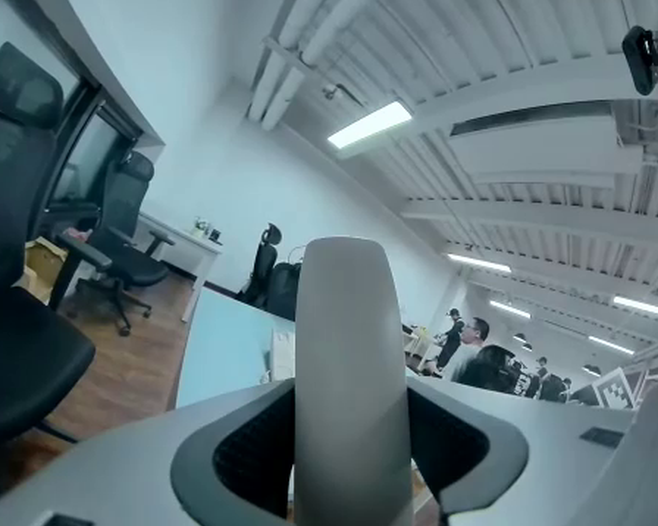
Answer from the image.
I want to know how far the point at [241, 159] is from the camera.
=> 2.66 meters
the point at [203, 147] or the point at [431, 83] nearer to camera
=> The point at [431, 83]
Tell me which of the point at [458, 93] and the point at [351, 376] sits nearer to the lens.
=> The point at [351, 376]
